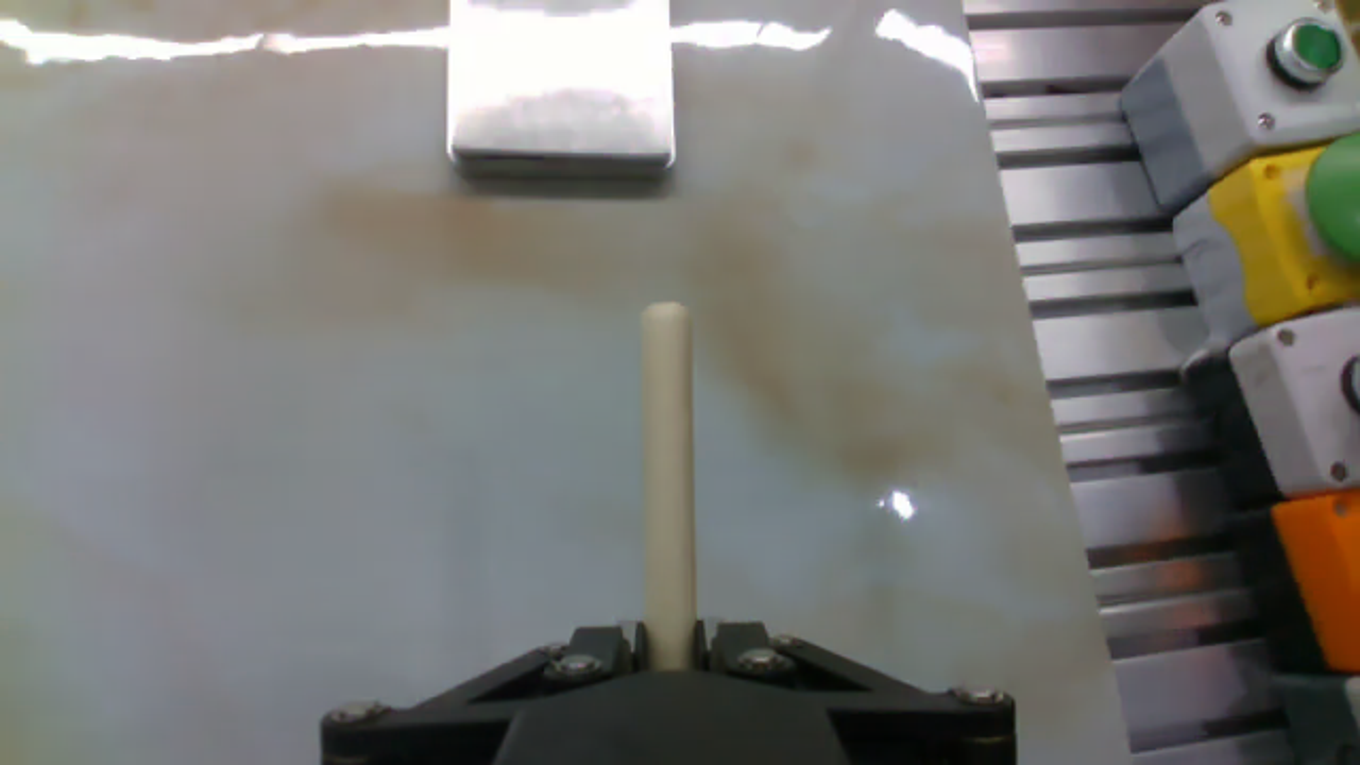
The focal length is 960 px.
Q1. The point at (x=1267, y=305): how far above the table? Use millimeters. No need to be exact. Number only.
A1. 44

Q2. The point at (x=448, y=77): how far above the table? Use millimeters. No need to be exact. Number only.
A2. 16

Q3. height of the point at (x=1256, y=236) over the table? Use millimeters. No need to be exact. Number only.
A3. 54

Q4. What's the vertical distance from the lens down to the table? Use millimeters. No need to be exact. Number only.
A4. 419

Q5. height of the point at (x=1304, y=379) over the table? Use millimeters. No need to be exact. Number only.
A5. 67

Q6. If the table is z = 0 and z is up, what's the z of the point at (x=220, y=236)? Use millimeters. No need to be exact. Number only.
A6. 0

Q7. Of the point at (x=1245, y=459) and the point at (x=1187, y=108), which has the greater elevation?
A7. point at (x=1187, y=108)

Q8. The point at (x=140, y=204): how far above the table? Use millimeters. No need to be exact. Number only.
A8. 0

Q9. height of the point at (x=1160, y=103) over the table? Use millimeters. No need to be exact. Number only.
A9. 27

